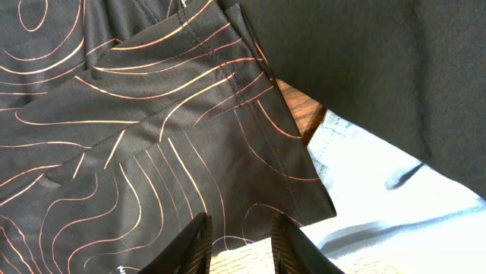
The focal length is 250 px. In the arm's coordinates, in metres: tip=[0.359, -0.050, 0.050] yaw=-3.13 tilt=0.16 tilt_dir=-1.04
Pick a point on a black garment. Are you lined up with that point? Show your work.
Black garment: pixel (157, 141)
Spot straight below the gripper: (248, 166)
Offset right in the image ~ -0.056 m
Offset up in the image ~ 0.014 m
Image right, in the arm's axes = (cos(yaw), sin(yaw)) = (cos(-3.13), sin(-3.13)) = (-1.000, -0.012)
Image up, in the arm's axes = (-sin(yaw), cos(yaw)) = (0.012, -1.000)
Move = offset right * image right + offset up * image up = -0.056 * (-1.000, -0.012) + 0.014 * (0.012, -1.000) = (0.056, -0.013) m
Target = tip + move = (0.359, -0.050) + (0.056, -0.013) = (0.415, -0.063) m
Distance to move = sqrt(0.056**2 + (-0.013)**2) = 0.057 m
Lined up (within 0.02 m)? 0.057 >= 0.02, so no
